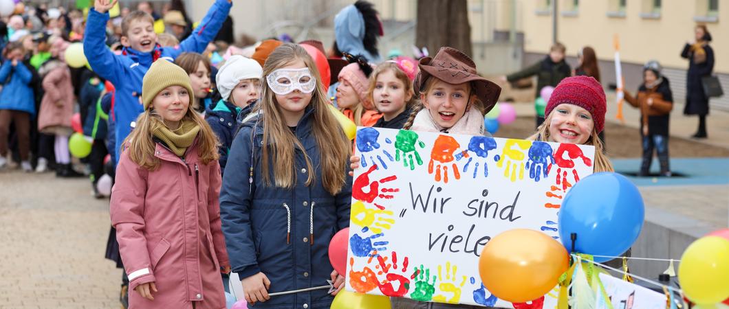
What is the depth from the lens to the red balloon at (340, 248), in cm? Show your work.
Edges: (347, 227), (342, 276)
Actual span across the line of sight ≈ 21.1 cm
Span in the image = √((347 − 342)² + (276 − 227)²) = 49 px
Focal length ≈ 1050 px
Distance from the camera = focal length × actual span / span in the image = 1050 × 21.1 / 49 = 452.1 cm
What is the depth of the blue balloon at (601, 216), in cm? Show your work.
Edges: (601, 171), (601, 262)
Actual span across the line of sight ≈ 31.3 cm
Span in the image = 262 − 171 = 91 px
Distance from the camera = focal length × actual span / span in the image = 1050 × 31.3 / 91 = 361.2 cm
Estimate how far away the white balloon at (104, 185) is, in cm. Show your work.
Edges: (106, 173), (102, 195)
Actual span across the line of sight ≈ 25.9 cm
Span in the image = √((106 − 102)² + (195 − 173)²) = 22 px
Distance from the camera = focal length × actual span / span in the image = 1050 × 25.9 / 22 = 1236.1 cm
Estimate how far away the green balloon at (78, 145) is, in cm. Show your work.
Edges: (80, 133), (80, 158)
Actual span across the line of sight ≈ 32.7 cm
Span in the image = 158 − 133 = 25 px
Distance from the camera = focal length × actual span / span in the image = 1050 × 32.7 / 25 = 1373.4 cm
